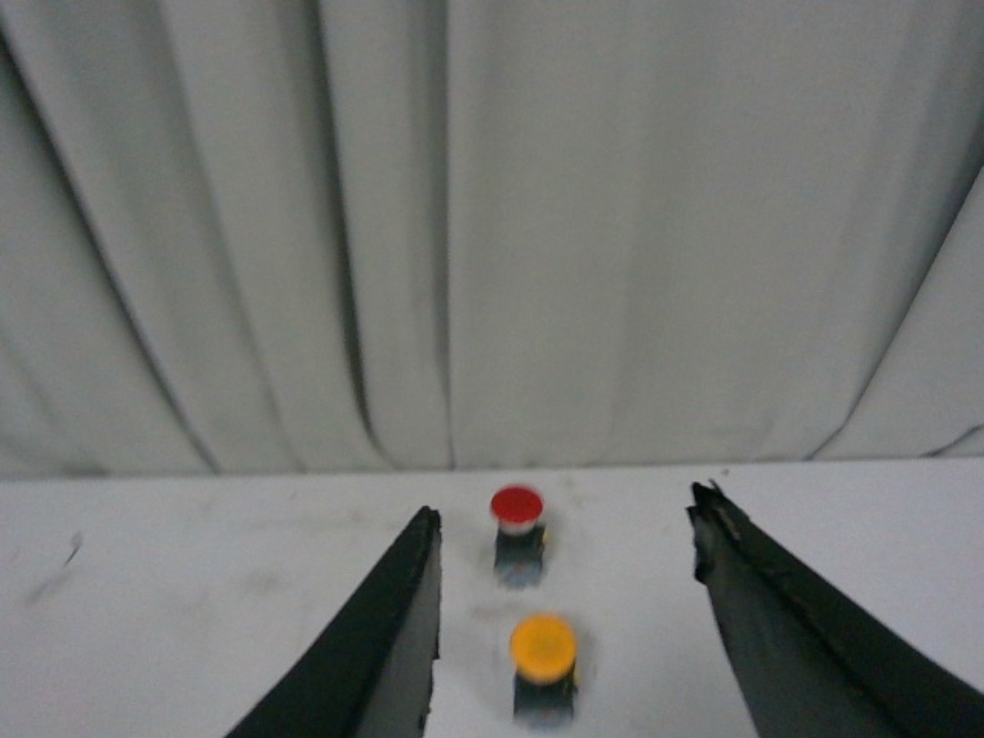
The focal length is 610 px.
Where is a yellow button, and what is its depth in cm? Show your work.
Location: (545, 644)
Endpoints: (543, 614), (543, 683)
Span in pixels = 683 - 614 = 69 px
Physical span ~ 3.8 cm
Depth = focal length * physical span / span in pixels = 610 * 3.8 / 69 = 33.6 cm
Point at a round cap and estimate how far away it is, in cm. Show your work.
Location: (517, 506)
Endpoints: (491, 509), (541, 509)
Span in pixels = 541 - 491 = 50 px
Physical span ~ 3.6 cm
Depth = focal length * physical span / span in pixels = 610 * 3.6 / 50 = 43.9 cm
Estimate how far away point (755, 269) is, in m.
0.42
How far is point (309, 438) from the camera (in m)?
0.54
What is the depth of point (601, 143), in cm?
37.7
